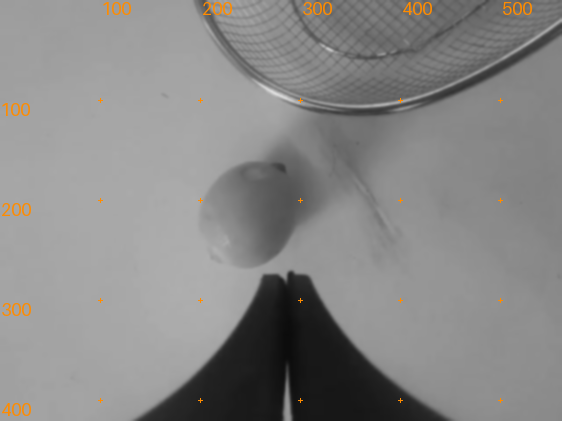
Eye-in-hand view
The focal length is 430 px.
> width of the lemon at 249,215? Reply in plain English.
Roughly 2.4 inches.
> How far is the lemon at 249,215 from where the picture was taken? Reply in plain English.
9.3 inches, roughly.
